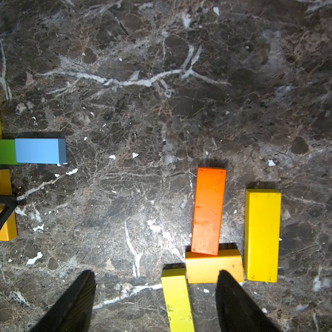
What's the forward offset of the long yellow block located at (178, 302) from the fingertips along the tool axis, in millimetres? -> 68 mm
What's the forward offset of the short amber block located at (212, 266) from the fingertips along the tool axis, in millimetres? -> 77 mm
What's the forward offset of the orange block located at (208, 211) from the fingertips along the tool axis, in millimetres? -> 98 mm
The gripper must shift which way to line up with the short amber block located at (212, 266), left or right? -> right
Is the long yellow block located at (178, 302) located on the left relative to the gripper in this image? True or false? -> false
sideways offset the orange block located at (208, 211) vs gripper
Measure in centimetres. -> right by 5.8 cm
